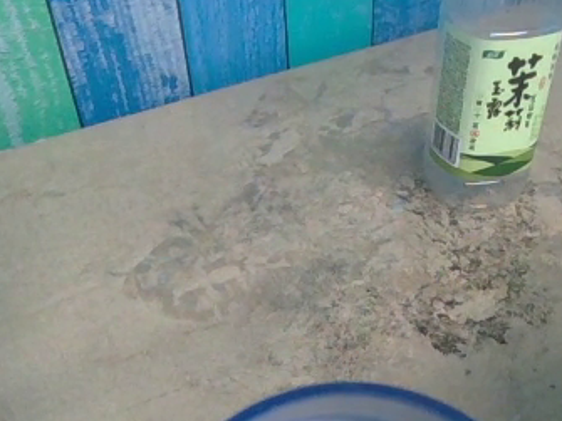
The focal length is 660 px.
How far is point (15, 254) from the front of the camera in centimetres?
40.2

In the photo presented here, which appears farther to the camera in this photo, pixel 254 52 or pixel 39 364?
pixel 254 52

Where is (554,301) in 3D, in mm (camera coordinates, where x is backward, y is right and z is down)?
(-349, 152, 50)

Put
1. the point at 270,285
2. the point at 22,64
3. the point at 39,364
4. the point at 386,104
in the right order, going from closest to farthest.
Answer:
1. the point at 39,364
2. the point at 270,285
3. the point at 22,64
4. the point at 386,104

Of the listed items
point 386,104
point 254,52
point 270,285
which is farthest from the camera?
point 254,52

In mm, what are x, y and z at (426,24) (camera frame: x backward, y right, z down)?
(-674, 149, -188)

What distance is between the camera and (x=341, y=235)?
1.325ft

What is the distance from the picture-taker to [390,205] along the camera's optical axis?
0.426 metres

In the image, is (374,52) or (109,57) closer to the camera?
(109,57)

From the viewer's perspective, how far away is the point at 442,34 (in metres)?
0.373

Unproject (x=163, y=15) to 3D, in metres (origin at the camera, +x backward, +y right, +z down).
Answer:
(-0.533, -0.090, -0.150)

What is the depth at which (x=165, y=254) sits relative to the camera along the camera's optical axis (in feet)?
1.299

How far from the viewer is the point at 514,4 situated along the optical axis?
33.5cm

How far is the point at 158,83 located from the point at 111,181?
0.427 ft

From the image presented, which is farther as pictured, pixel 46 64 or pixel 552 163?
pixel 46 64

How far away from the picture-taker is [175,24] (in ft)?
1.772

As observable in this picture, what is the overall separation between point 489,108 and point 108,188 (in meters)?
0.252

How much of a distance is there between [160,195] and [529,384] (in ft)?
0.858

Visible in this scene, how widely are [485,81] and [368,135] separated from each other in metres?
0.149

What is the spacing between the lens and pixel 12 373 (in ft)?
1.076

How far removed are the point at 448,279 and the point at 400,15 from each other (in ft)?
1.195

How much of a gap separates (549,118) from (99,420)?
400 mm

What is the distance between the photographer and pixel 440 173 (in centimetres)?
41.0
